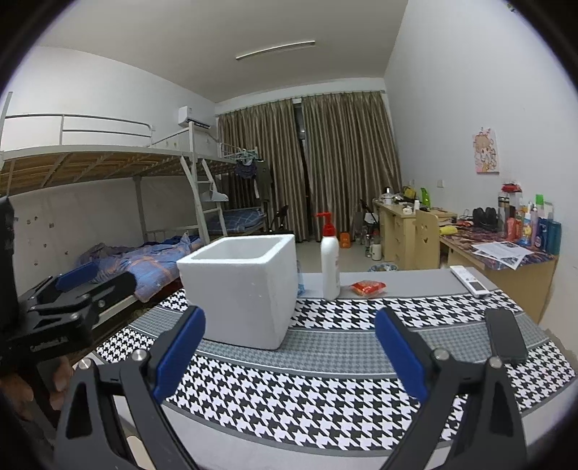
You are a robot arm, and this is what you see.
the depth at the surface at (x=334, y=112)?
approx. 342.1 centimetres
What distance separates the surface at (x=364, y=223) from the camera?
approx. 329.2 centimetres
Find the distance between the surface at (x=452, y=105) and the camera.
approx. 121.5 centimetres
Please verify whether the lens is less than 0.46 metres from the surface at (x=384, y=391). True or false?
true
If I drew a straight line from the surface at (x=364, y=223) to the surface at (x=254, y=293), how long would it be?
approx. 323.7 centimetres
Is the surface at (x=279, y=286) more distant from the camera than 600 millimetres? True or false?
false
